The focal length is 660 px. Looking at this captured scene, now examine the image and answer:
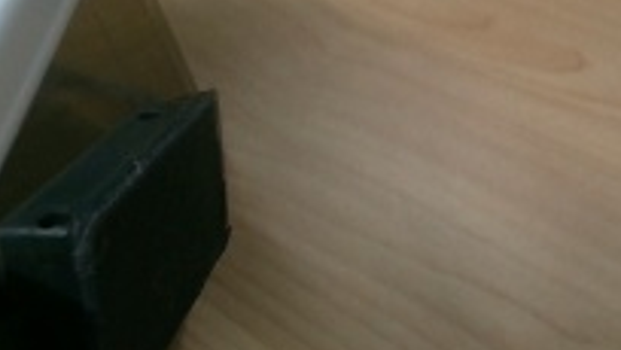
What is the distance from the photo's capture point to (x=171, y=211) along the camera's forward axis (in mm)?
85

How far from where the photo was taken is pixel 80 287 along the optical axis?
70 mm

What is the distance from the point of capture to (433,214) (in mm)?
224

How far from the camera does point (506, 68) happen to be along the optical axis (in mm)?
247

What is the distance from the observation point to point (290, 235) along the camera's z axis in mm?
235

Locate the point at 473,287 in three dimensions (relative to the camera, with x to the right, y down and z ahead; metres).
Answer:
(0.052, 0.036, 0.208)

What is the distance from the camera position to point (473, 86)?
246 millimetres

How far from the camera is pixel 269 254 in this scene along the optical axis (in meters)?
0.233

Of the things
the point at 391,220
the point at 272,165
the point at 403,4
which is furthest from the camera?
the point at 403,4

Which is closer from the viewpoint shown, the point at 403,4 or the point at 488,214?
the point at 488,214

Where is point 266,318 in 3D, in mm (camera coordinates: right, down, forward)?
(-13, 45, 222)

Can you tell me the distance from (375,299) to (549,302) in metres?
0.054

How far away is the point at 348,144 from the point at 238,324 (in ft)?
0.238

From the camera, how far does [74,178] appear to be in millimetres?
77

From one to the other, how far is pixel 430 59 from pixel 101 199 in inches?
8.03

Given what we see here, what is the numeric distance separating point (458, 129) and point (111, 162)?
177 millimetres

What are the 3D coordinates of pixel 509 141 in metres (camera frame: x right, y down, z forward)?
(0.071, -0.012, 0.230)

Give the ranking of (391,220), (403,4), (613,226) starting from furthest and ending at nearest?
(403,4) > (391,220) > (613,226)

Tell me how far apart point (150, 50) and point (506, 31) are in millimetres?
136

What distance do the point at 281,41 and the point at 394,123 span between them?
6.8cm

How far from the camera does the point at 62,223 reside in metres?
0.069

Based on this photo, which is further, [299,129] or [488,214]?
[299,129]
